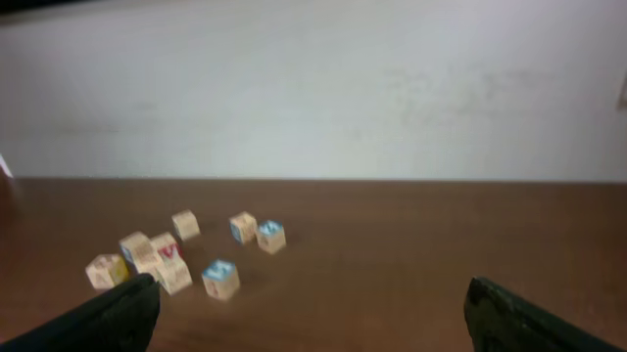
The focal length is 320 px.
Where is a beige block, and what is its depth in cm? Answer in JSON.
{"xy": [186, 224], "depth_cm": 50.2}
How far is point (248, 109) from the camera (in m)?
0.650
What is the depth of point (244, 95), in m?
0.640
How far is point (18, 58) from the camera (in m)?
0.729
